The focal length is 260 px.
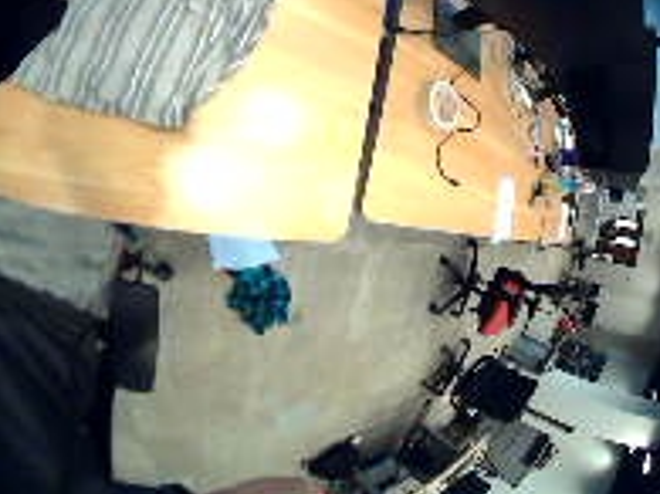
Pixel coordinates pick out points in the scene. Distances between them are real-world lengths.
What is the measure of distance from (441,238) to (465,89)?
4.829ft

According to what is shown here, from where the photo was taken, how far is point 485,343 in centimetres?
284.4

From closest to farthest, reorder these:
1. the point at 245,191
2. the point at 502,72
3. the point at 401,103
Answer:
the point at 245,191 → the point at 401,103 → the point at 502,72

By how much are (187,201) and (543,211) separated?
1505 millimetres

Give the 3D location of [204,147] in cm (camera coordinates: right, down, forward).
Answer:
(-16.0, -12.1, 29.3)

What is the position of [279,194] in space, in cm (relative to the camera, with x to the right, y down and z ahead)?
(-7.2, -7.3, 36.2)

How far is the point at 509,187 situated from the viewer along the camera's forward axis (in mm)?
813

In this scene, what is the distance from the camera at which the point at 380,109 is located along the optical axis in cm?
46.1

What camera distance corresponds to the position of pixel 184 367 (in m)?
1.213

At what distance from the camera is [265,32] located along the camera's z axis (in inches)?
10.59

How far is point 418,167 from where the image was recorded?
1.795 feet

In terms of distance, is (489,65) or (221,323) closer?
(489,65)

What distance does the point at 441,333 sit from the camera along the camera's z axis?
223.4 centimetres

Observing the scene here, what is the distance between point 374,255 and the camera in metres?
1.617

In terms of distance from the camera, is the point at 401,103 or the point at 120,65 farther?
the point at 401,103

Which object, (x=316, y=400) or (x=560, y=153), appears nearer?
(x=560, y=153)

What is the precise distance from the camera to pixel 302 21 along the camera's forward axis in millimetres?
290

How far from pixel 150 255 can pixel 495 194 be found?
1.383 metres

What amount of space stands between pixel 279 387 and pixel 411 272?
1143 mm

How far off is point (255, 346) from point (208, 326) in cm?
28.7

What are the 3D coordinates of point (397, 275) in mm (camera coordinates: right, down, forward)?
(455, 204, 1767)

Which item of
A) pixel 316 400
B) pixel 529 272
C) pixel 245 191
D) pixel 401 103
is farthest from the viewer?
pixel 529 272

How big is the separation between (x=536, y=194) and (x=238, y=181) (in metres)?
1.234
